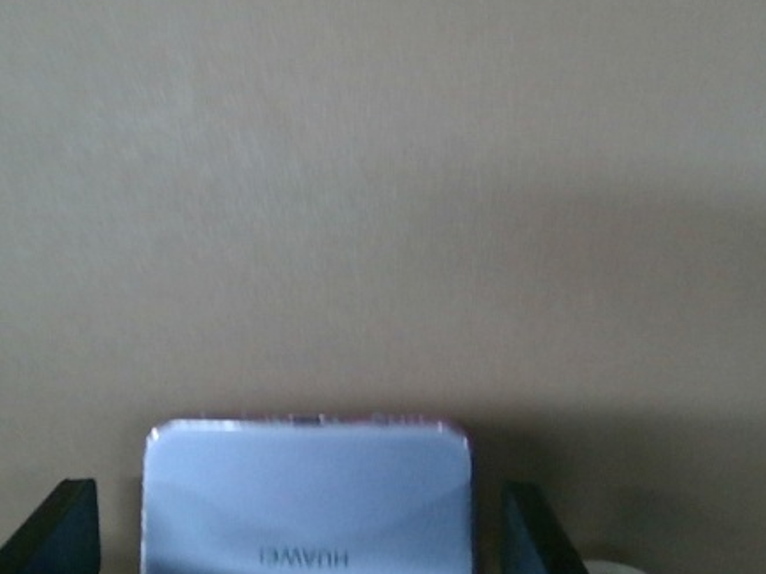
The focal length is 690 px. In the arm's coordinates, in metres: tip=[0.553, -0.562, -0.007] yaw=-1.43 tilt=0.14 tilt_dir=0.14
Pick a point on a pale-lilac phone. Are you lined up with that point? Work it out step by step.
Pale-lilac phone: at (303, 546)
Spot straight below the gripper: (300, 496)
Offset right in the image ~ 0.001 m
Offset up in the image ~ -0.005 m
Image right, in the arm's axes = (cos(yaw), sin(yaw)) = (cos(-1.43), sin(-1.43)) = (0.140, -0.990)
Image up, in the arm's axes = (-sin(yaw), cos(yaw)) = (0.990, 0.140)
Move = offset right * image right + offset up * image up = 0.001 * (0.140, -0.990) + (-0.005) * (0.990, 0.140) = (-0.005, -0.002) m
Target = tip + move = (0.553, -0.562) + (-0.005, -0.002) = (0.548, -0.564) m
Distance to move = sqrt((-0.005)**2 + (-0.002)**2) = 0.005 m
Lined up (within 0.02 m)? 0.005 < 0.02, so yes
